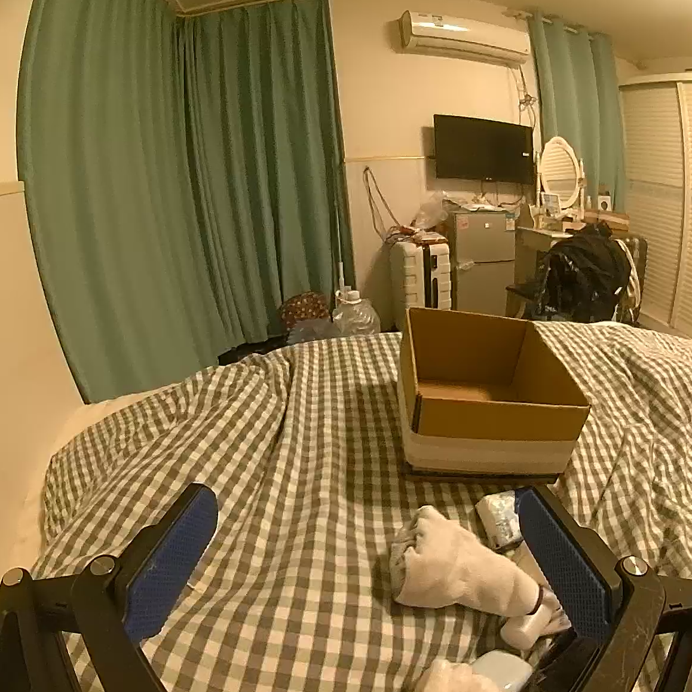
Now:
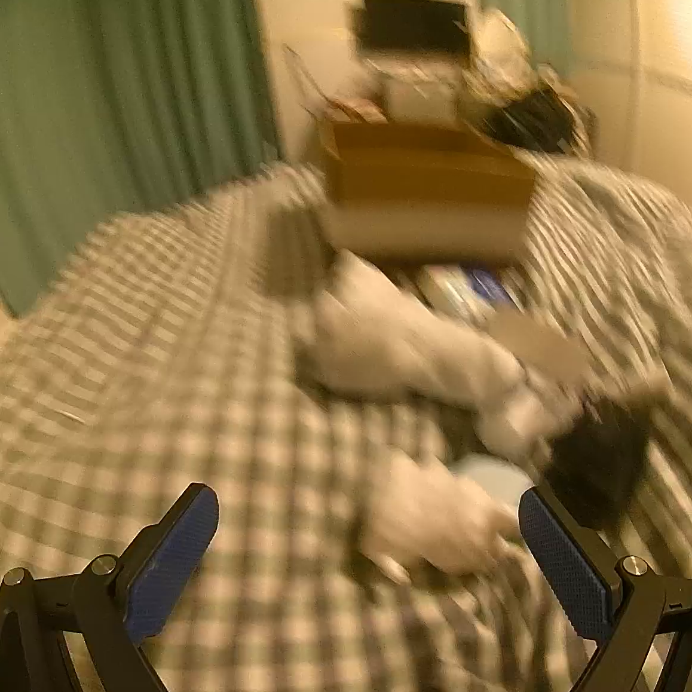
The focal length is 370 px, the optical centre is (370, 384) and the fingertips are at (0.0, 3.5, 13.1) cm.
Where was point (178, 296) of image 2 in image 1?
[273, 482]
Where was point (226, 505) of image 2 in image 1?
[321, 681]
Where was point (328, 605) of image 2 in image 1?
out of view
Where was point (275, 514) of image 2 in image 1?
[350, 687]
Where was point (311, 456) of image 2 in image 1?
[380, 651]
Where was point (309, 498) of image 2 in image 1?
[376, 677]
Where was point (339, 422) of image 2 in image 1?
[403, 627]
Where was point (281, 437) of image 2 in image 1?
[362, 639]
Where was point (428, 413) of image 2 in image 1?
[467, 619]
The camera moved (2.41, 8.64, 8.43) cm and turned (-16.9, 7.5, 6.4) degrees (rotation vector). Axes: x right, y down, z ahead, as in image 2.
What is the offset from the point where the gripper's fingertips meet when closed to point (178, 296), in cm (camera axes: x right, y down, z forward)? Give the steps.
In image 1: (273, 482)
Lens distortion: too large to triangulate
Depth by eye ~ 29.5 cm
Right of the camera ~ -17.2 cm
Down from the camera ~ -8.0 cm
Offset = (right, down, depth) - fingertips = (-17.2, -8.0, 29.5) - (0.0, 3.5, 13.1) = (-17.2, -11.5, 16.4) cm
Between the fingers? no
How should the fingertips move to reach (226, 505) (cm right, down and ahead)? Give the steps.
In image 1: (321, 681)
Lens distortion: too large to triangulate
Depth by eye ~ 14.2 cm
Right of the camera ~ -6.0 cm
Down from the camera ~ 5.1 cm
Offset = (right, down, depth) - fingertips = (-6.0, 5.1, 14.2) - (0.0, 3.5, 13.1) = (-6.0, 1.6, 1.1) cm
Between the fingers? no
